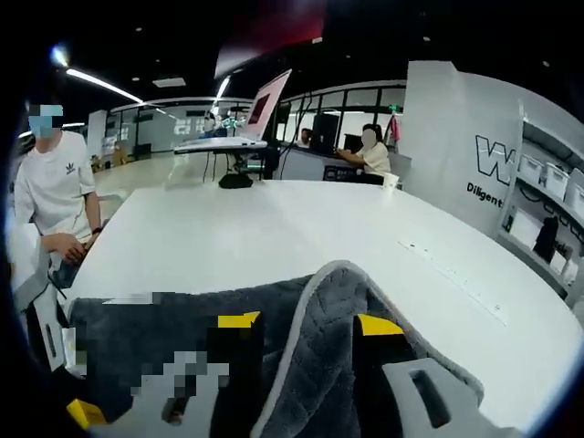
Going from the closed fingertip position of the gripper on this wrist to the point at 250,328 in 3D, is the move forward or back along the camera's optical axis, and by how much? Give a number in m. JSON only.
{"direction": "back", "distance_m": 0.047}

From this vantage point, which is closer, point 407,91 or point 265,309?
point 265,309

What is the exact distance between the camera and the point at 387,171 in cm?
204.8

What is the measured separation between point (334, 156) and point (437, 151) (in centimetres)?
139.1

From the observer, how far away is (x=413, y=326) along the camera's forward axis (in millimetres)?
170

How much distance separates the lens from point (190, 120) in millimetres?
4134

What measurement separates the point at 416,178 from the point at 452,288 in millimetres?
2434

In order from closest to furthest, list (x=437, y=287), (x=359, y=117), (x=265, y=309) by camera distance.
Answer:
(x=265, y=309) < (x=437, y=287) < (x=359, y=117)

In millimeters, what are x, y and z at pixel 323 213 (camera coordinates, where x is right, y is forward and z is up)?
(48, 433, 33)

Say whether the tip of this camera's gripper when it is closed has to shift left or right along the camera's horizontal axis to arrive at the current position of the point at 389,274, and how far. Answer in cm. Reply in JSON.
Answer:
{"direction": "right", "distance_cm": 11.7}

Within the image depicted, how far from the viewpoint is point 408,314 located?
0.187m

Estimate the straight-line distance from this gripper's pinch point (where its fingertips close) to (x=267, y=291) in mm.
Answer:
75

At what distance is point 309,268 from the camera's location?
0.249 m

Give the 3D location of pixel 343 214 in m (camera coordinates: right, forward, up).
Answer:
(0.097, 0.449, 0.033)

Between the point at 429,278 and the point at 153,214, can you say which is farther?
the point at 153,214

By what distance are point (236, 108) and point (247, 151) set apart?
5.824 meters

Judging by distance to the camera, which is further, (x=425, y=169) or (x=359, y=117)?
(x=359, y=117)

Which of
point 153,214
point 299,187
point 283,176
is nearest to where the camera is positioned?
point 153,214

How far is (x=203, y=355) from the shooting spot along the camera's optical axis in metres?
0.055

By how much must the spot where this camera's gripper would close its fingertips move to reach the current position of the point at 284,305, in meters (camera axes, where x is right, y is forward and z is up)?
(-0.029, 0.046, -0.018)

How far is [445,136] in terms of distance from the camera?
1.725 meters

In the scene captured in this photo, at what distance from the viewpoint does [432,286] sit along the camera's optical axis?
23.8cm

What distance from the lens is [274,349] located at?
12.9 centimetres

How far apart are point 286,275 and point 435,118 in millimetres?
2743

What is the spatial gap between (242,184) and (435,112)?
8.641 feet

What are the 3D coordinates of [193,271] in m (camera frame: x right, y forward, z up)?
(-0.132, 0.204, -0.052)

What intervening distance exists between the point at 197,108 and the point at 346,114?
4125 mm
